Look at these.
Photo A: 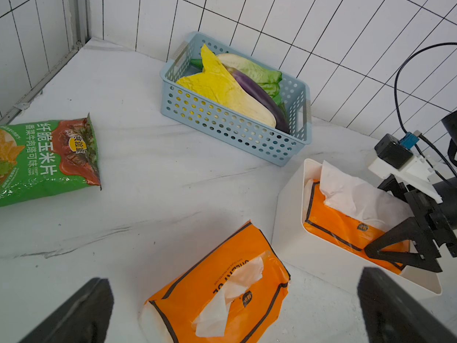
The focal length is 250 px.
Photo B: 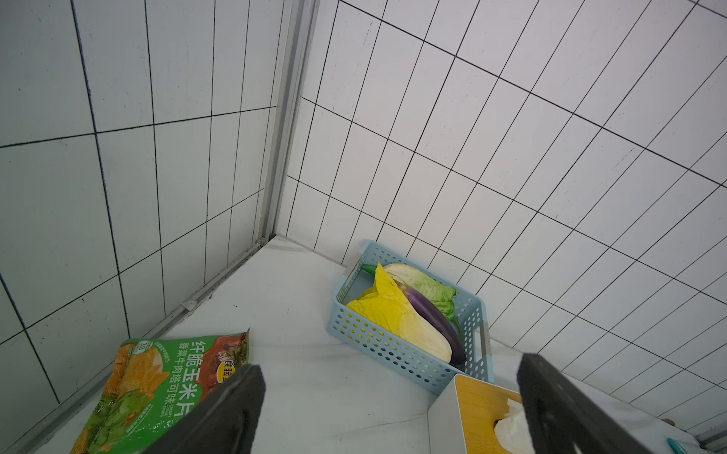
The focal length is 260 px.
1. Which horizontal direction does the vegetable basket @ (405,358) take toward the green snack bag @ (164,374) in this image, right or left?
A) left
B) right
A
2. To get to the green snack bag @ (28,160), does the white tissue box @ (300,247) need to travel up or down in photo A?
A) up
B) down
A
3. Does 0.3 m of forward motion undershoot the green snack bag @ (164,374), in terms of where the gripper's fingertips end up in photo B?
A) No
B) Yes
A
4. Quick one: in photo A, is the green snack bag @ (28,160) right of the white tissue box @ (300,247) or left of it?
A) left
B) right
A
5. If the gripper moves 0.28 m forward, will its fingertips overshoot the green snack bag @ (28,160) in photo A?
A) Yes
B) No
A
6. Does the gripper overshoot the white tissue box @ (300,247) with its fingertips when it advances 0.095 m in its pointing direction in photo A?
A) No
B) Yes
A
